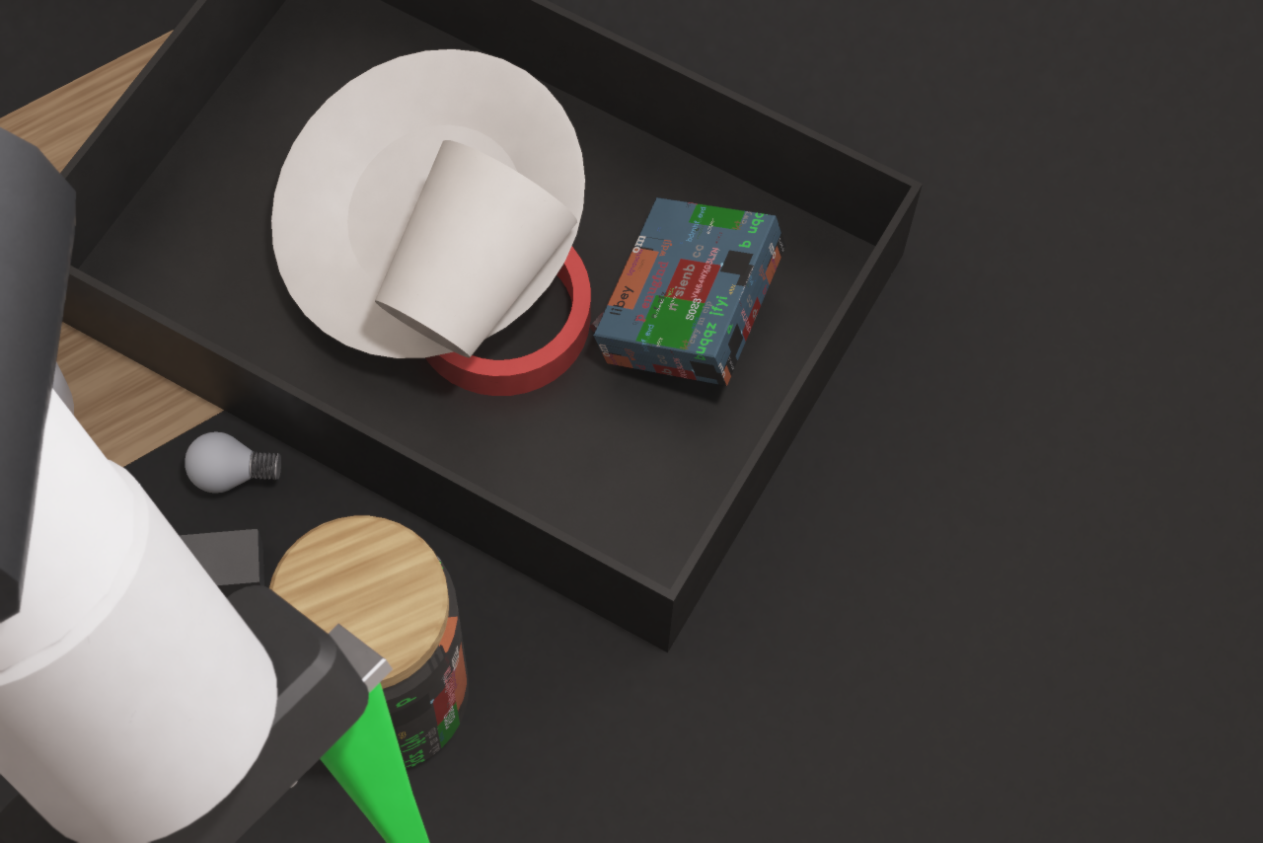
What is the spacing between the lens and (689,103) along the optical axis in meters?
1.161

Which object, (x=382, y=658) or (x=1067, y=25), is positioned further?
(x=1067, y=25)

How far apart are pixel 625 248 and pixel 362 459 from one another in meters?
0.195

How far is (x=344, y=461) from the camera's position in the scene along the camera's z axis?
110.3cm

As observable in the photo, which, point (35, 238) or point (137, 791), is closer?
point (35, 238)

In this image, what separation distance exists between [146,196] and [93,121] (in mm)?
60

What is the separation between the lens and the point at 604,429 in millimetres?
1134

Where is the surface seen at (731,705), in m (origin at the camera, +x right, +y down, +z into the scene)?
(0.049, 0.139, 1.078)

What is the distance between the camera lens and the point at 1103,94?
1230 millimetres

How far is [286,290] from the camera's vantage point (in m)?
1.164

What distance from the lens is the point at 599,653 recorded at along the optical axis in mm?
1087

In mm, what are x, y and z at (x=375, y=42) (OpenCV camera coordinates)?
(-144, -212, 1230)

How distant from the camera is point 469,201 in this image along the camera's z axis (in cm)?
104.8

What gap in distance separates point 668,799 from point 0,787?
0.321m

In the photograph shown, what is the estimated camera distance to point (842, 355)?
1153 millimetres

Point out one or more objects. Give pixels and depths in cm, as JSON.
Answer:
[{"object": "plate", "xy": [384, 172], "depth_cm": 115.7}, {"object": "bulb", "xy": [227, 463], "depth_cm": 109.6}]

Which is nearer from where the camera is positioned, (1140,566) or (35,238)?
(35,238)

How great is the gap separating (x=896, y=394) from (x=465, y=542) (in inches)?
9.40
